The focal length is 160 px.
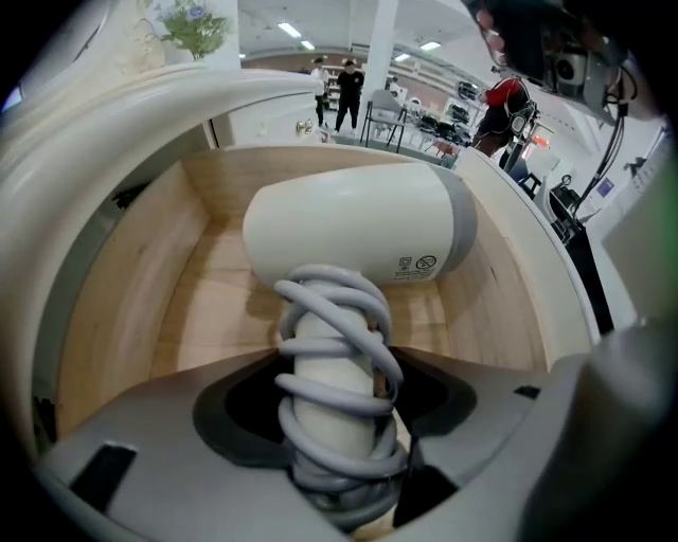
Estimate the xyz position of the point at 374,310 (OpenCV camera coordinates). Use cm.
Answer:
(1.8, 2.0, 7.7)

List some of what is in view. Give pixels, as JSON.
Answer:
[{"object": "drawer floor", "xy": [217, 292]}]

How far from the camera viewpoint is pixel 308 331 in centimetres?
6.9

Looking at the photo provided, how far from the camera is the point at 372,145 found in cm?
204.1

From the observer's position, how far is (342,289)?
2.86 inches

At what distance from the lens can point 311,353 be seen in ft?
0.21

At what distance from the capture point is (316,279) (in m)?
0.08

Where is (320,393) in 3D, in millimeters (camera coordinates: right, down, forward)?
(-7, 46, 51)

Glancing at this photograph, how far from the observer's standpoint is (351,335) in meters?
0.06

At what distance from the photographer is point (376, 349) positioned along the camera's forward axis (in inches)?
2.40

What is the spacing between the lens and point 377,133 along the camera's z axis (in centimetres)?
203.3
